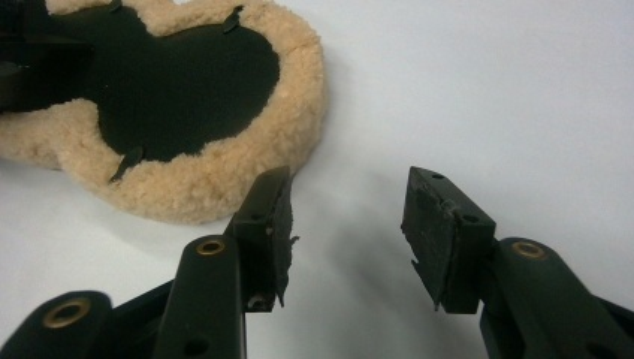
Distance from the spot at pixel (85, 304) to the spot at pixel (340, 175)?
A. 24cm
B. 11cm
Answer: B.
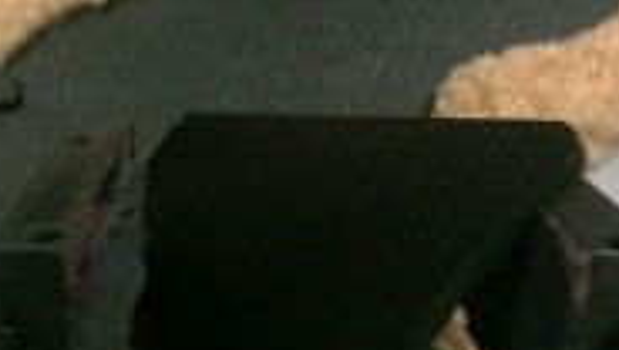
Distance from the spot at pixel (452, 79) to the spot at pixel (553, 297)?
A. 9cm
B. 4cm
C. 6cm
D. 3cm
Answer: C.
